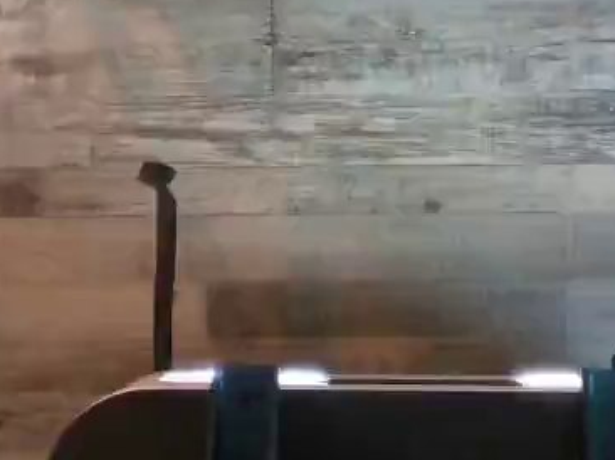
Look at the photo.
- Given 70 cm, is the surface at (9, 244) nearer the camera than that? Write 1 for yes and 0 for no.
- 0
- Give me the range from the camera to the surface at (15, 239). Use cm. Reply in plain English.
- The estimated depth of the surface at (15, 239) from the camera is 101.6 cm.
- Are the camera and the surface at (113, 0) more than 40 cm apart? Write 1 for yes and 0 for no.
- 1
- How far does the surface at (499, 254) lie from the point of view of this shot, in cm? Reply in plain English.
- The surface at (499, 254) lies at roughly 98.0 cm from the camera.
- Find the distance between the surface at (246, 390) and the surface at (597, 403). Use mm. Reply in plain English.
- Measured in 3D, the distance from the surface at (246, 390) to the surface at (597, 403) is 224 mm.
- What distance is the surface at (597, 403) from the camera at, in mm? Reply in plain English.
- The surface at (597, 403) appears at a camera distance of 638 mm.
